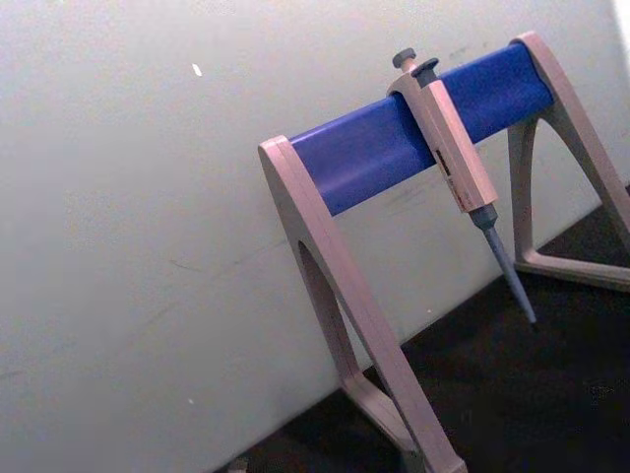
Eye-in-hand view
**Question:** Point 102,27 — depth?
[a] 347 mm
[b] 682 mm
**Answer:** a

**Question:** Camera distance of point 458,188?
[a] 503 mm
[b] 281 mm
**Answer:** b

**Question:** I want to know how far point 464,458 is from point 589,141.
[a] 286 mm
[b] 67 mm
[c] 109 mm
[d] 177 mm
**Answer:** a

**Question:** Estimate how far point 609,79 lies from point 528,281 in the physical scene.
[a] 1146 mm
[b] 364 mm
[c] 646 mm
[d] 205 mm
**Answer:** b

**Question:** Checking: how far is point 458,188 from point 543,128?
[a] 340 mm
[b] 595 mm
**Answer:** a

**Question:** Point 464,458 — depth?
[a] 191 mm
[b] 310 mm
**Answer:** b

